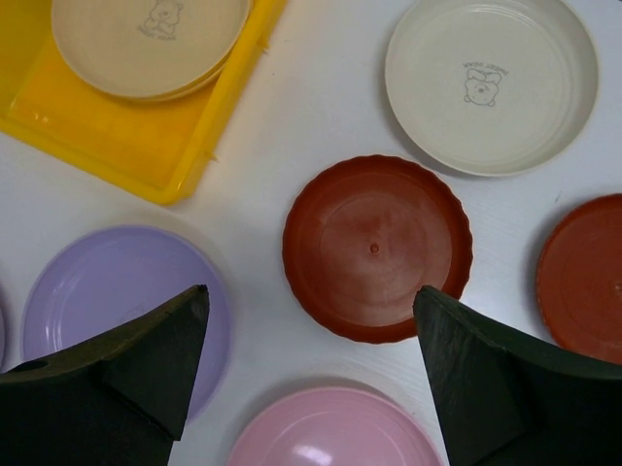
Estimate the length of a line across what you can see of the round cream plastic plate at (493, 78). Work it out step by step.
Actual span ≈ 19.7 cm
Edges: (387, 87), (597, 87)
Apparent span = 597 - 387 = 210 px
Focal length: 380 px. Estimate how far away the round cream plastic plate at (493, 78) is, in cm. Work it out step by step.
Depth = focal length · actual span / apparent span = 380 · 19.7 / 210 = 35.6 cm
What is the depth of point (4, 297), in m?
0.377
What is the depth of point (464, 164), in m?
0.367
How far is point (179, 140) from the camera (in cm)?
38.5
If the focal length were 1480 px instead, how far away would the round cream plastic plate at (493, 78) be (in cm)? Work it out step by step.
Depth = focal length · actual span / apparent span = 1480 · 19.7 / 210 = 138.8 cm
